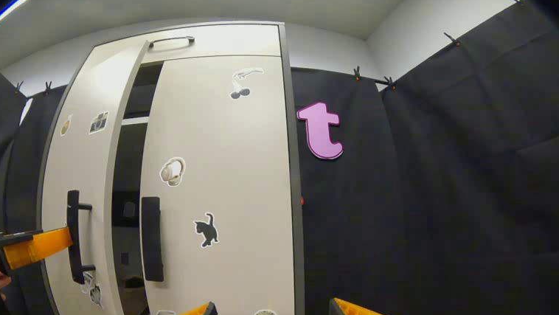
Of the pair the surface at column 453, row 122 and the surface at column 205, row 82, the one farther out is the surface at column 453, row 122.
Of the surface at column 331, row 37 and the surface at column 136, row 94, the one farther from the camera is the surface at column 331, row 37.
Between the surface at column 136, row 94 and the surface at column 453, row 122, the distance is 116.7 cm.
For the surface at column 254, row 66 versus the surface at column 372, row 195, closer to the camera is the surface at column 254, row 66.
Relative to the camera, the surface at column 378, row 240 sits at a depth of 82.7 cm.
